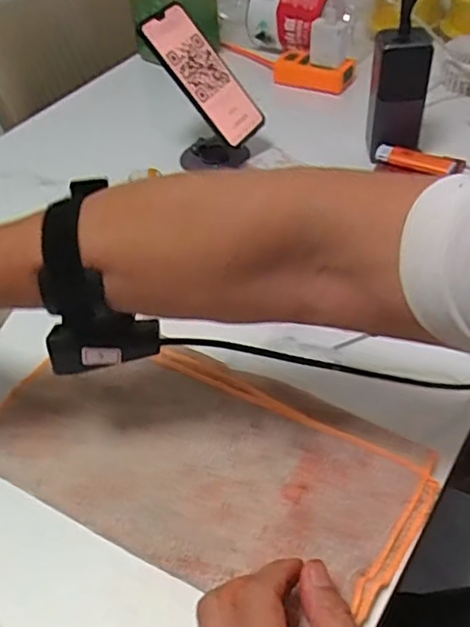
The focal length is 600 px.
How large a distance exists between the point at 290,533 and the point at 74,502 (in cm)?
15.2

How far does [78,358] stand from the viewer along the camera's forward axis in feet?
1.231

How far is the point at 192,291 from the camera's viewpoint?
32.3 cm

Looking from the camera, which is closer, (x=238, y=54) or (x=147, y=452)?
(x=147, y=452)

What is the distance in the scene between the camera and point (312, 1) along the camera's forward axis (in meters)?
0.842

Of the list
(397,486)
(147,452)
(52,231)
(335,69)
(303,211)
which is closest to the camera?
(303,211)

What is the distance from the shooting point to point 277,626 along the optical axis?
28.2 centimetres

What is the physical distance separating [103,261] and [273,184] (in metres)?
0.099

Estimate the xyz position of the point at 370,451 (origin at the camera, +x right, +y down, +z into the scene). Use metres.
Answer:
(0.096, 0.098, 0.418)

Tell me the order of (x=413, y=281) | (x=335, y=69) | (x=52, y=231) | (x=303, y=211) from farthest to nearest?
(x=335, y=69) → (x=52, y=231) → (x=303, y=211) → (x=413, y=281)

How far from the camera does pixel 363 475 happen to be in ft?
1.339

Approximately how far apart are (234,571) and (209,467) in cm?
8.1

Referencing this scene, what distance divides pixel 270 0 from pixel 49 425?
2.241 feet

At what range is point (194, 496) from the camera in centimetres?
40.9

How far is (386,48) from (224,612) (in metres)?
0.552

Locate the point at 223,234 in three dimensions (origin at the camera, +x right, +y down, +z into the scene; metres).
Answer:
(-0.006, -0.039, 0.309)

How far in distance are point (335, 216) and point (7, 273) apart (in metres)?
0.178

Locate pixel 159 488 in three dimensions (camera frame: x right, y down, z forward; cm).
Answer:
(-5.4, 12.4, 41.5)

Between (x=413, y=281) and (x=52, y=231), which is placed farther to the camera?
(x=52, y=231)

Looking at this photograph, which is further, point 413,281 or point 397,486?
point 397,486

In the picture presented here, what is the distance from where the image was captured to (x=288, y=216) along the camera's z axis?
0.296 meters

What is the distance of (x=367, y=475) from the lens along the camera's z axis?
0.408 metres

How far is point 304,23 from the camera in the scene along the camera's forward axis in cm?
84.5
